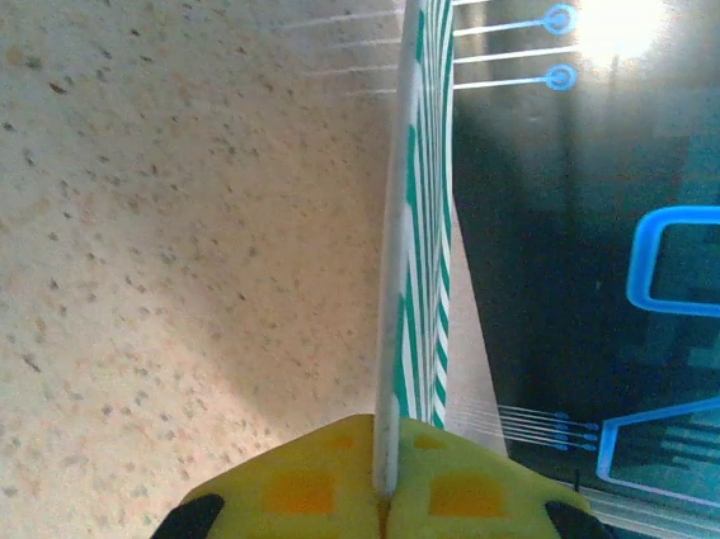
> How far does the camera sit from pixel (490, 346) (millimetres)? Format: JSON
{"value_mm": 578}
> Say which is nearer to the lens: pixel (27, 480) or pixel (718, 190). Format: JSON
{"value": "pixel (27, 480)"}
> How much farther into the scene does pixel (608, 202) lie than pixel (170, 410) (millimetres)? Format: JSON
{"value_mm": 212}
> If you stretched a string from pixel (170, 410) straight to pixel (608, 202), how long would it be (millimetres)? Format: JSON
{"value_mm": 337}
